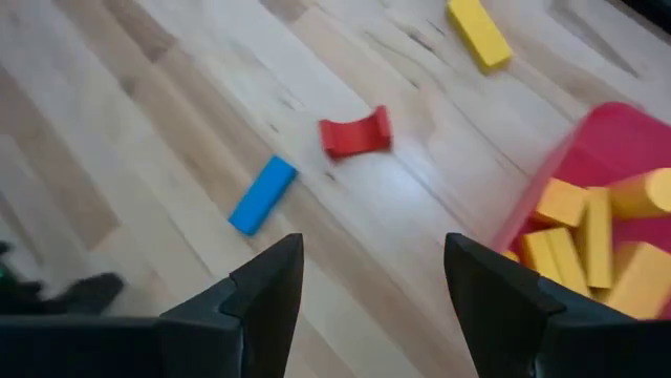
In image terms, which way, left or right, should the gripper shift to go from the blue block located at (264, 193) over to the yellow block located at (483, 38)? Right.
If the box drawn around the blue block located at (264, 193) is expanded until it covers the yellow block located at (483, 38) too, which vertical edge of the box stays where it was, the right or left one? Left.
